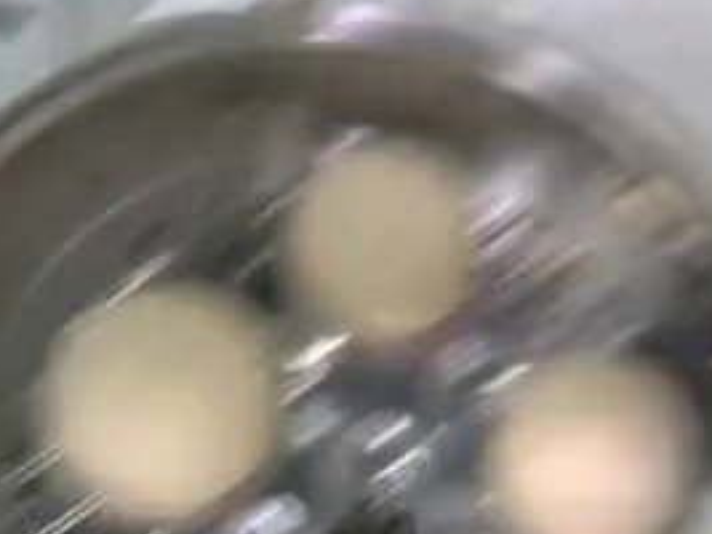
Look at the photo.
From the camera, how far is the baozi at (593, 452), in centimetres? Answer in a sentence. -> The baozi at (593, 452) lies at roughly 28.4 cm from the camera.
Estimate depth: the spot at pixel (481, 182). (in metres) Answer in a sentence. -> Looking through the camera, the spot at pixel (481, 182) is about 0.360 m away.
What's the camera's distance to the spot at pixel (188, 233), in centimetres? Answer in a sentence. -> The range from the camera to the spot at pixel (188, 233) is 37.3 cm.
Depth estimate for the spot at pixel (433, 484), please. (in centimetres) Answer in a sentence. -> From the viewpoint of this photo, the spot at pixel (433, 484) is 32.2 cm away.
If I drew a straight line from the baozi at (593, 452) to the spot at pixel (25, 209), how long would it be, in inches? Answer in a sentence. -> From the baozi at (593, 452) to the spot at pixel (25, 209) it is 8.3 in.
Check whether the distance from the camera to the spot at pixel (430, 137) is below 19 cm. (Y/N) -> N
